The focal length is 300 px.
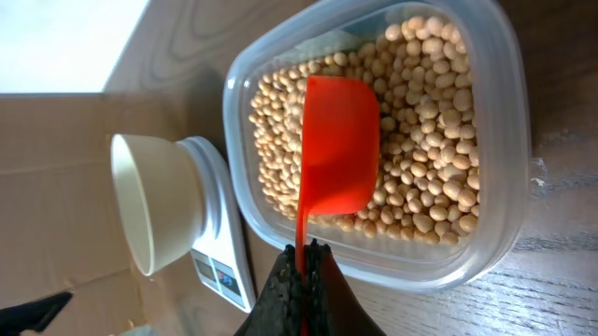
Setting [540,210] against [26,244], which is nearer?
[540,210]

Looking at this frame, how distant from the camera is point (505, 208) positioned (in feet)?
0.28

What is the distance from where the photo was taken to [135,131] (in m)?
0.71

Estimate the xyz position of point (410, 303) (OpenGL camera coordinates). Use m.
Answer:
(0.076, -0.092, -0.201)

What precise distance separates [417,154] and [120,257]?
1167 millimetres

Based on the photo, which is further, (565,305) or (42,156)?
(42,156)

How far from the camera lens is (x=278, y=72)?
0.18 m

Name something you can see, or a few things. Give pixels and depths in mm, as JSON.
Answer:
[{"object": "red scoop", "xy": [338, 145], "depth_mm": 116}, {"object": "beans", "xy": [420, 140], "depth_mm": 125}, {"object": "tub", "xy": [509, 187], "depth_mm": 85}, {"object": "bowl", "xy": [150, 202], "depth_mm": 291}]

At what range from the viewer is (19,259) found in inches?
34.71

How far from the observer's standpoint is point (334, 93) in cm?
12.3

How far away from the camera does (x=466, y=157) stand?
11.0 centimetres

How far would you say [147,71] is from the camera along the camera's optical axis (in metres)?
0.56

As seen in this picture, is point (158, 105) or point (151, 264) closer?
point (151, 264)

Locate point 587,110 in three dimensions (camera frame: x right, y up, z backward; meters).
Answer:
(0.118, 0.023, -0.122)

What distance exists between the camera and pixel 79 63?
726mm

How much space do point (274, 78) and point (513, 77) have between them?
128mm

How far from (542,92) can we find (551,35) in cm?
2.3

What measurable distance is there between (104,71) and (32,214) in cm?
49.2
